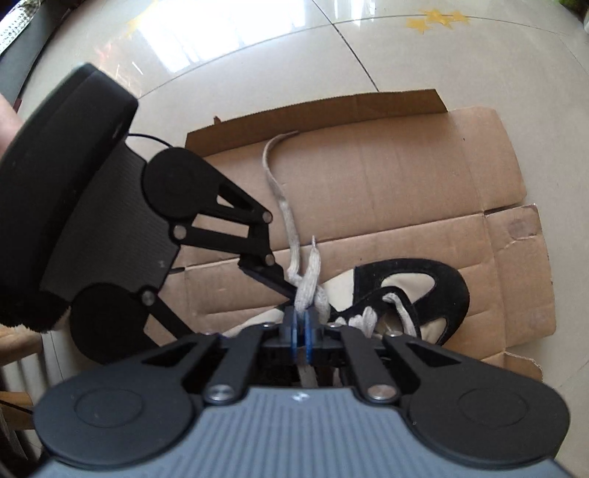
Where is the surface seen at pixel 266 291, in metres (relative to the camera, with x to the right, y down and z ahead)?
(-0.036, 0.045, 0.267)

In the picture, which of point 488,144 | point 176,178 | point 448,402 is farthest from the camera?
point 488,144

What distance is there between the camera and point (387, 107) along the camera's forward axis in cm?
26.6

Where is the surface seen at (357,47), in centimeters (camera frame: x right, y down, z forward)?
(7.5, -27.7, 30.5)

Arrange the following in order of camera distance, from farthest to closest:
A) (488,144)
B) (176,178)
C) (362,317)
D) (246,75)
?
(246,75), (488,144), (362,317), (176,178)

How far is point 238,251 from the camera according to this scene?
163 millimetres

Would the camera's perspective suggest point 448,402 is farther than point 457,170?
No

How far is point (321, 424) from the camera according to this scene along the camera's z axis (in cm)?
4.4

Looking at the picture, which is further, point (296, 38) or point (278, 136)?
point (296, 38)

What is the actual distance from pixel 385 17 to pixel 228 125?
32.2cm

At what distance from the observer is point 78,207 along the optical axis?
9.6cm

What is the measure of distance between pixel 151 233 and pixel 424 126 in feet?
0.952

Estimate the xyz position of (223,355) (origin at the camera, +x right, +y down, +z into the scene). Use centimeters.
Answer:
(-2.7, 3.6, 8.4)

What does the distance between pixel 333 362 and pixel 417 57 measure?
396 mm

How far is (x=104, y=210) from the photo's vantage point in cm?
10.7

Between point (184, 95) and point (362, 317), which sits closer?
point (362, 317)

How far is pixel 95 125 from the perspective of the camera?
0.066 metres

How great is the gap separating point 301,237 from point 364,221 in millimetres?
64

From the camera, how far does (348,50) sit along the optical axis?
1.002 ft

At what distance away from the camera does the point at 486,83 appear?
0.904 feet

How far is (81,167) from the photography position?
66mm

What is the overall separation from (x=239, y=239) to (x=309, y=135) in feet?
0.576

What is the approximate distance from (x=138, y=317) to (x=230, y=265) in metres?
0.157
